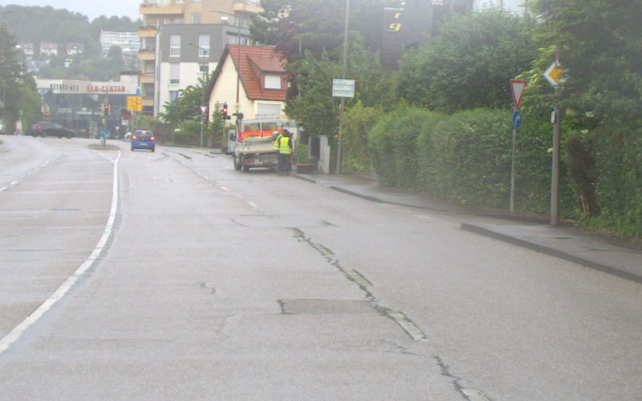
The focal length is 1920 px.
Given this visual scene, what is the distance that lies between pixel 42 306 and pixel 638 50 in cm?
1614

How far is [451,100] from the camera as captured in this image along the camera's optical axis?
56.9 metres

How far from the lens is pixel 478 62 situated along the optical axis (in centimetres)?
4831

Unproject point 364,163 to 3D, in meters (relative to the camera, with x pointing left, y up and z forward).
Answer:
(-1.63, 1.36, 71.13)

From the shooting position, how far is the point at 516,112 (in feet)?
152

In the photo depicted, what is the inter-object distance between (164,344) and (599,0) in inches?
738

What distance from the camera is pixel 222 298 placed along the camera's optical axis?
19.1 meters

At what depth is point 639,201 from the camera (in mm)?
31442

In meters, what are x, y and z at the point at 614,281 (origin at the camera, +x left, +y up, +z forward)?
(-3.37, -0.93, 22.10)

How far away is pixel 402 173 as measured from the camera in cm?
5800

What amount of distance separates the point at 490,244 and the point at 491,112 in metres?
17.5

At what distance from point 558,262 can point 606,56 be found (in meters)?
7.44

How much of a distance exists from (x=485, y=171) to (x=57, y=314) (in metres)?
30.0

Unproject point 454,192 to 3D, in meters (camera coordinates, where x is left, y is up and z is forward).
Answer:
(-3.47, 0.21, 49.87)

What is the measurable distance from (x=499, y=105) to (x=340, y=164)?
2703 cm

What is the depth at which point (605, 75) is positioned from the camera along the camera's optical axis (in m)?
32.5

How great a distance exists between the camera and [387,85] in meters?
77.8

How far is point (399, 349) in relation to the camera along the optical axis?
48.5 ft
